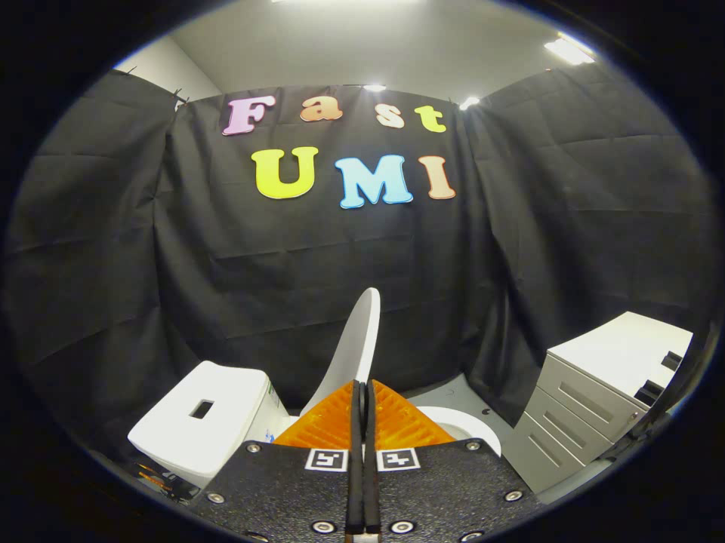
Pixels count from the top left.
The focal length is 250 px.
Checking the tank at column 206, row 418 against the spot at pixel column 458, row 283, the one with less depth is the tank at column 206, row 418.
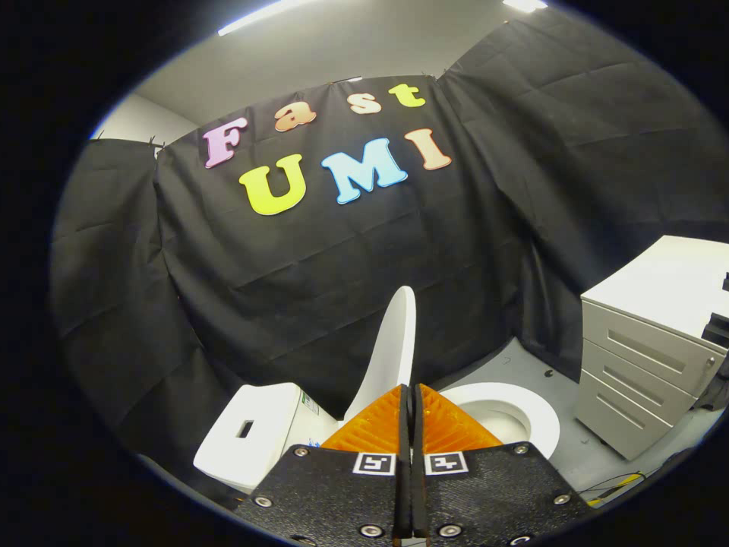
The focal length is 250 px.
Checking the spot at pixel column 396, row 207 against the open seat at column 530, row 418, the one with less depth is the open seat at column 530, row 418.
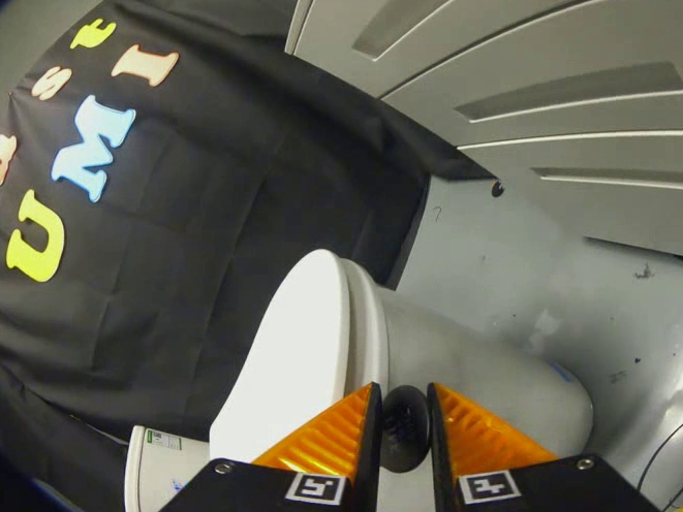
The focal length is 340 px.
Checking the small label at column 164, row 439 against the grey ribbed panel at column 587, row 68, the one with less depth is the grey ribbed panel.
